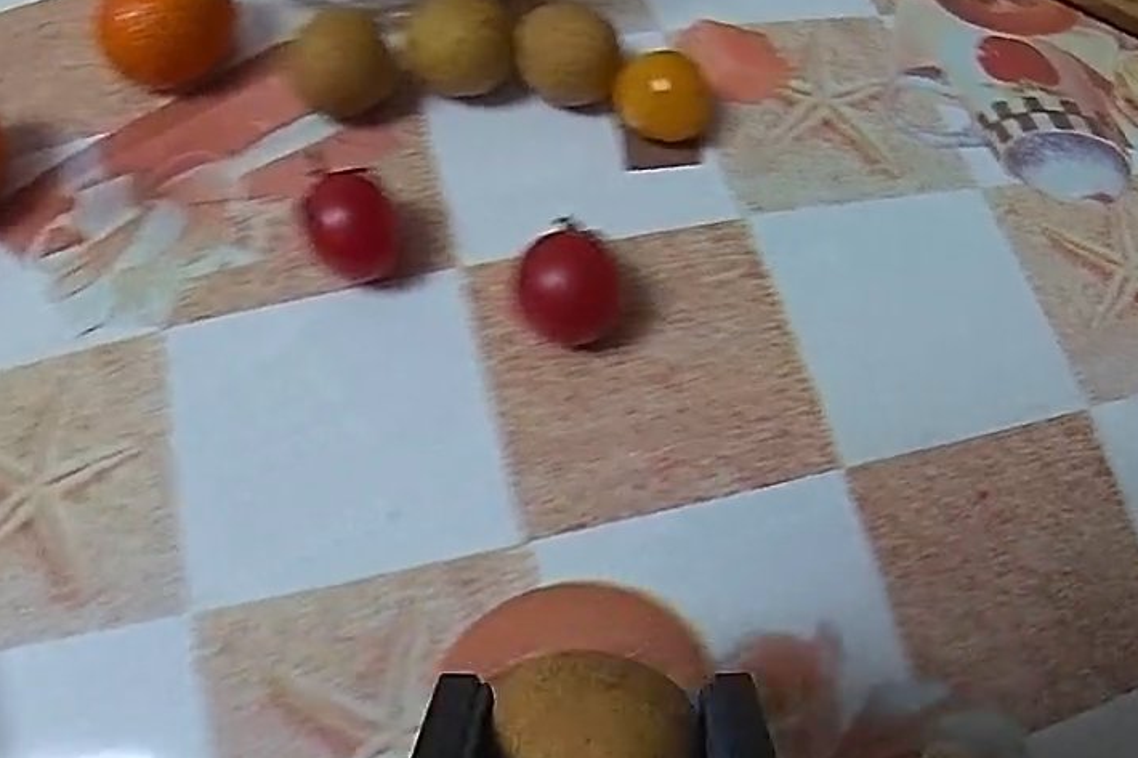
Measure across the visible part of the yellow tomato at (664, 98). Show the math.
Actual size ≈ 2.4 cm
Opposite edges: (611, 98), (714, 98)
Apparent size = 714 - 611 = 103 px
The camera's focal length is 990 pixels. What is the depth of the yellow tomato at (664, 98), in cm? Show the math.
Distance from the camera = focal length · actual size / apparent size = 990 · 2.4 / 103 = 23.1 cm
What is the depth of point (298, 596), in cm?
17.8
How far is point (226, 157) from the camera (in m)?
0.218
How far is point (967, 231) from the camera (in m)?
0.227
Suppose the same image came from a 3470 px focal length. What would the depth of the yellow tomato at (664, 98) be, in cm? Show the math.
Distance from the camera = focal length · actual size / apparent size = 3470 · 2.4 / 103 = 80.9 cm
